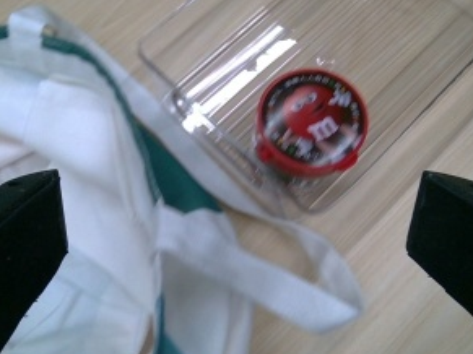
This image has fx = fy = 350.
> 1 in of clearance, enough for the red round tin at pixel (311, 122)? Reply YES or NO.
NO
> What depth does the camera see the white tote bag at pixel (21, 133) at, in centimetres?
25.2 cm
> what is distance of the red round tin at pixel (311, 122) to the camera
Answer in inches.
8.5 in
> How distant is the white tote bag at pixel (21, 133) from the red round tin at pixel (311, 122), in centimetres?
20.0 cm
